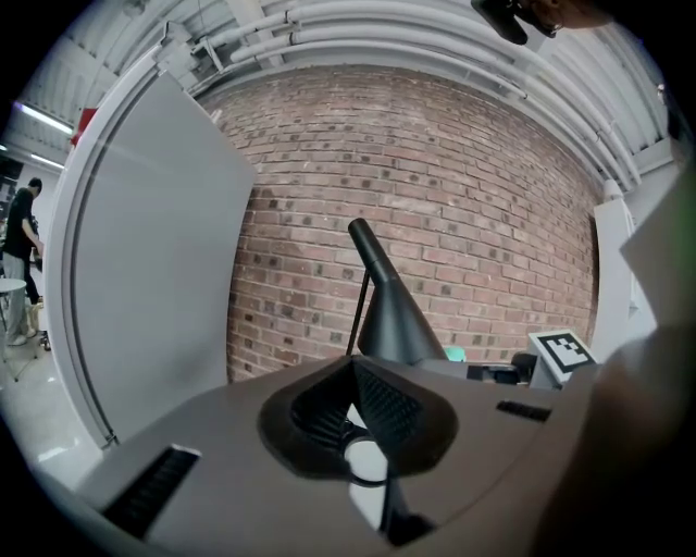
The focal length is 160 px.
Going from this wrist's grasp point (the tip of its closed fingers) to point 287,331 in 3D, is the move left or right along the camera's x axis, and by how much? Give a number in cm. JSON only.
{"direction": "left", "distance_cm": 24.0}

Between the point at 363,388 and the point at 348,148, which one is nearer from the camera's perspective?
the point at 363,388

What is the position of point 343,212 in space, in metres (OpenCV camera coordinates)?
(-0.027, -0.241, 0.565)

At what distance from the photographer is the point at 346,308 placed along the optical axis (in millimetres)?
560

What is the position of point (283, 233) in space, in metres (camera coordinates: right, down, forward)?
(-0.251, -0.172, 0.575)

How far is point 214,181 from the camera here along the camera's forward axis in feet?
1.139

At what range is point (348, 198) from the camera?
56.4 cm

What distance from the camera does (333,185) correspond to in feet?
1.862

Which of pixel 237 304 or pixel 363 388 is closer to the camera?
pixel 363 388

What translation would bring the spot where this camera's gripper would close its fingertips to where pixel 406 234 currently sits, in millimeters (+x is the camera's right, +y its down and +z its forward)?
(189, -213, 443)

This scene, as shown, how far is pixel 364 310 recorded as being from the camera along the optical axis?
55.4 cm

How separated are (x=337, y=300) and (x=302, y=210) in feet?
1.173

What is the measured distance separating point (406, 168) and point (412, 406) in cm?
72.5

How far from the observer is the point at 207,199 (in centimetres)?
34.3

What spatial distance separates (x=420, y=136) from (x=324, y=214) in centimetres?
55.8

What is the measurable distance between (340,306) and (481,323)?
547mm

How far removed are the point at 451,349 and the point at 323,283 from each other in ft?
1.557

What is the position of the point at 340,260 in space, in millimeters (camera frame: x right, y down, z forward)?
(-33, -66, 563)

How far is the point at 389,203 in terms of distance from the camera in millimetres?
556

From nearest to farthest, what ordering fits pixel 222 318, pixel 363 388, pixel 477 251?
1. pixel 363 388
2. pixel 222 318
3. pixel 477 251

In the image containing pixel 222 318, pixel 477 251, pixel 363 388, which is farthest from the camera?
pixel 477 251

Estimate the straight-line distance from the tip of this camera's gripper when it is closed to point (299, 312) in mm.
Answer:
500

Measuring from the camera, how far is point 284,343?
569 mm

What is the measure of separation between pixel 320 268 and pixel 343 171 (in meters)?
0.386

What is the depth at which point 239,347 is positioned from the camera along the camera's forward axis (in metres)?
0.576

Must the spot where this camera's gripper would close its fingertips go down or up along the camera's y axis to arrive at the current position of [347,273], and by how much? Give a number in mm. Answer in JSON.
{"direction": "up", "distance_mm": 73}

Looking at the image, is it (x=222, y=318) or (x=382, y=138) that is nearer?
(x=222, y=318)
